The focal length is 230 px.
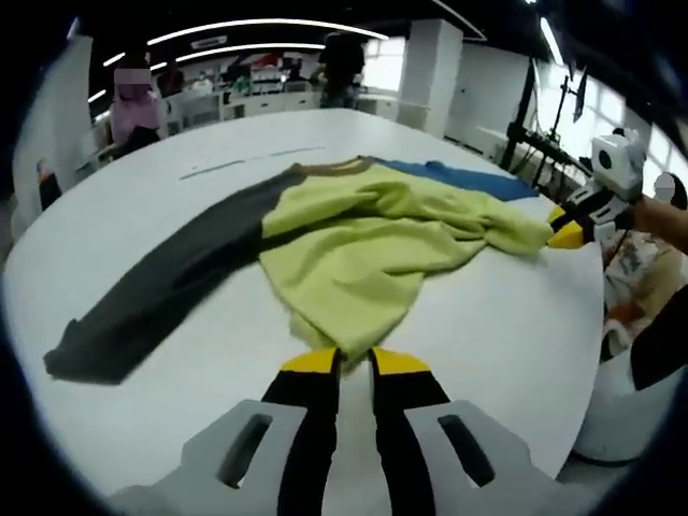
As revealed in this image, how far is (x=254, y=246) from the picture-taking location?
0.603 feet

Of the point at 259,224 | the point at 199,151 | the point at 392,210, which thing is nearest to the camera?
the point at 259,224

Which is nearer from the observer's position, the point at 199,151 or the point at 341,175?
the point at 341,175

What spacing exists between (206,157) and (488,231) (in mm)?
525

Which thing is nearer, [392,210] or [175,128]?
[392,210]

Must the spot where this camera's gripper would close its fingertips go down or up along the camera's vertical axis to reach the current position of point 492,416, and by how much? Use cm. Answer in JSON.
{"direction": "down", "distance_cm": 5.4}

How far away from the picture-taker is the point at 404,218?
23.1 centimetres

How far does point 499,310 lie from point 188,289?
0.845ft

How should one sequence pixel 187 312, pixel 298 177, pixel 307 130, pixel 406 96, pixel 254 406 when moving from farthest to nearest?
1. pixel 406 96
2. pixel 307 130
3. pixel 298 177
4. pixel 187 312
5. pixel 254 406

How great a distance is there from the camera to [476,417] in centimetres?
4.9

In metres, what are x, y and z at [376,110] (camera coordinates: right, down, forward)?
(0.300, -1.846, 2.511)

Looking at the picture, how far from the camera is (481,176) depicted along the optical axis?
1.372ft

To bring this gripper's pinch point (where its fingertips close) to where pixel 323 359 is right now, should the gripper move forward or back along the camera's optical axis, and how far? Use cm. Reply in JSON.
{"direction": "back", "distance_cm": 2.7}

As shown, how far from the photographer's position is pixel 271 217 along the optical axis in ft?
0.63

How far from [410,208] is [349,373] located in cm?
16.6

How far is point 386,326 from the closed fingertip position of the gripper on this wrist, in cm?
3.3

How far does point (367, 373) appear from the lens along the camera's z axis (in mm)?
125

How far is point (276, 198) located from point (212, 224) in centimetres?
8.2

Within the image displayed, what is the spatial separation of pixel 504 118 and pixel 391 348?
472.2cm

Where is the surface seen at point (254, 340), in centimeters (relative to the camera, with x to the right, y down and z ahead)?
(-6.5, 5.6, 13.2)

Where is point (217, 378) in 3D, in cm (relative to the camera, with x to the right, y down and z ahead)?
(-8.4, 7.7, 10.7)

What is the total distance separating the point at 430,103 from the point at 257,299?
4352mm

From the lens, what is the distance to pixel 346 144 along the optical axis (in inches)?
18.33

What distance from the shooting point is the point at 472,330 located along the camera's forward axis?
14.9 centimetres

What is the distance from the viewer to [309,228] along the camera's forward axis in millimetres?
210

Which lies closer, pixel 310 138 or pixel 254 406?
pixel 254 406

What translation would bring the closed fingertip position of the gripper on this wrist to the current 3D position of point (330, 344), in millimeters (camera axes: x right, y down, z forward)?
(-11, 5, 9)
